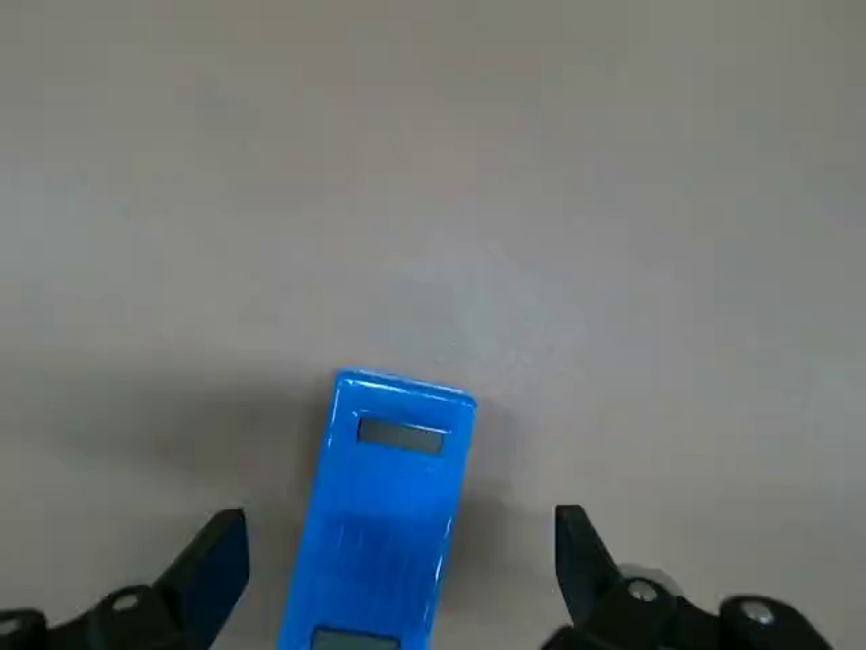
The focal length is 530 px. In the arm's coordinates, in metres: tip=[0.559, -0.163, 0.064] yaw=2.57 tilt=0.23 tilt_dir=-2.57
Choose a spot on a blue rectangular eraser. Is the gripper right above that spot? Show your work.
Blue rectangular eraser: at (386, 508)
Going straight down, the gripper lands at: (403, 491)
Gap right in the picture ≈ -0.006 m
Gap up in the picture ≈ -0.006 m
Picture right, in the arm's axes = (cos(yaw), sin(yaw)) = (cos(2.57), sin(2.57)) = (-0.841, 0.541)
Picture up, in the arm's axes = (-sin(yaw), cos(yaw)) = (-0.541, -0.841)
Move = gap right × picture right + gap up × picture up = -0.006 × (-0.841, 0.541) + (-0.006) × (-0.541, -0.841) = (0.008, 0.002) m
Goal = tip + move = (0.559, -0.163) + (0.008, 0.002) = (0.567, -0.161) m
Length of the move = √(0.008² + 0.002²) = 0.008 m
Lined up (within 0.02 m)? 0.008 < 0.02, so yes
